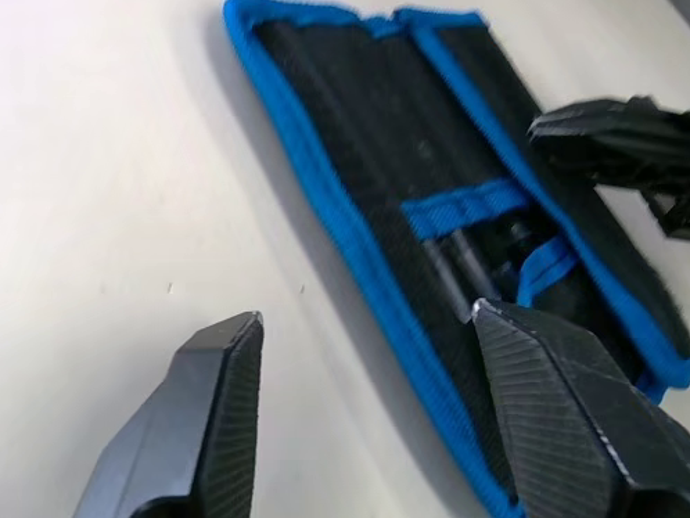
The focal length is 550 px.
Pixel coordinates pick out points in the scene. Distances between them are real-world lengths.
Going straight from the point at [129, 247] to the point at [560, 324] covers 95mm.
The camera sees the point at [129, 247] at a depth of 127mm.
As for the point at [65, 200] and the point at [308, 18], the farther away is the point at [308, 18].
